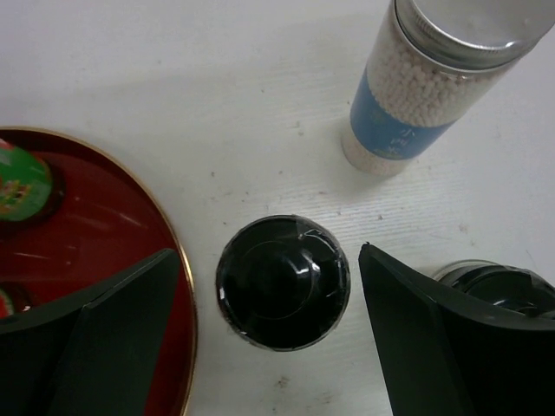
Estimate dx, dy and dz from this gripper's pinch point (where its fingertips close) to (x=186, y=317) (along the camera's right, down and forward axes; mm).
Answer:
(-58, 54, 85)

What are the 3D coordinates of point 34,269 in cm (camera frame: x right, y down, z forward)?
(-18.3, 4.4, 25.2)

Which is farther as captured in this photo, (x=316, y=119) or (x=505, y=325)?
(x=316, y=119)

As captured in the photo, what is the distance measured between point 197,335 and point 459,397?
179 mm

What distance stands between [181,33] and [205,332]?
0.810ft

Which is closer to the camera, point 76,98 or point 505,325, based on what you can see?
point 505,325

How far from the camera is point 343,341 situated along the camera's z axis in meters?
0.239

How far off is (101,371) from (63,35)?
0.319m

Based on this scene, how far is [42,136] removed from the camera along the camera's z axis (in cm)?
25.1

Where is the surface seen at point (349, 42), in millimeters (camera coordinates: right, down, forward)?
(60, -142, 285)

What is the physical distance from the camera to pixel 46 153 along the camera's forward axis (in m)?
0.266

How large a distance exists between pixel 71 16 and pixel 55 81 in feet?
0.210

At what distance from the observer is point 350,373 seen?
235 millimetres

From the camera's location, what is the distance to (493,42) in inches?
4.65

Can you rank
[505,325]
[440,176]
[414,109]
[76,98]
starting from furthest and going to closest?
[76,98]
[440,176]
[414,109]
[505,325]

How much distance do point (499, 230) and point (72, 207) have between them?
1.060 feet

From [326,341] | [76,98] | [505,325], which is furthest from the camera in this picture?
[76,98]

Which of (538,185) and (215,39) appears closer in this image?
(538,185)

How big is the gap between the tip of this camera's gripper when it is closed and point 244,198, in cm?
11.7

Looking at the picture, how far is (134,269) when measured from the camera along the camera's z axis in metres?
0.115

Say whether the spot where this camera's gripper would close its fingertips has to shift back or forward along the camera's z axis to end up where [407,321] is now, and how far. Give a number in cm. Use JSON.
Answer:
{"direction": "back", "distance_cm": 5.3}

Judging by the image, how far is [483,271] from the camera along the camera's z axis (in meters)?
0.145

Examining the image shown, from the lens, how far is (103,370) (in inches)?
3.45

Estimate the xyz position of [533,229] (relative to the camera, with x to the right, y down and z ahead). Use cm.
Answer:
(18.9, 1.3, 25.0)

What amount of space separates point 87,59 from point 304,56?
0.611 ft

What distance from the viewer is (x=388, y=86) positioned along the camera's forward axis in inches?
6.38

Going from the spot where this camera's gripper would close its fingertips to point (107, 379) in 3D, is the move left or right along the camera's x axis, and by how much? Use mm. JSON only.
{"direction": "left", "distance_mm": 41}
